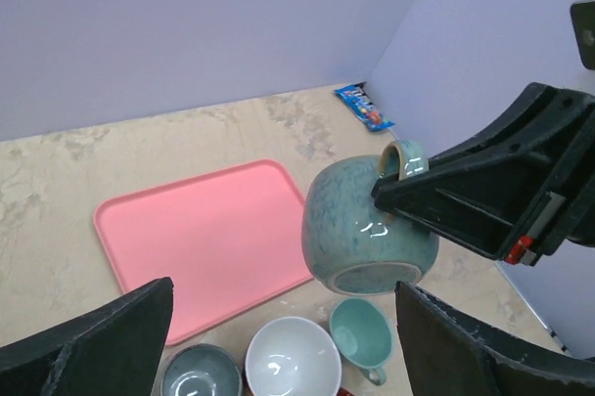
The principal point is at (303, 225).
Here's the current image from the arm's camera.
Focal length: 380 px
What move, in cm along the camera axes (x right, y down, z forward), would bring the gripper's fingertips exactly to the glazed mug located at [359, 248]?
4.5, -0.9, 10.2
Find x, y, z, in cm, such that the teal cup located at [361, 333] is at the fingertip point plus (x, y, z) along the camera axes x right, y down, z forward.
8.9, 12.9, 38.8
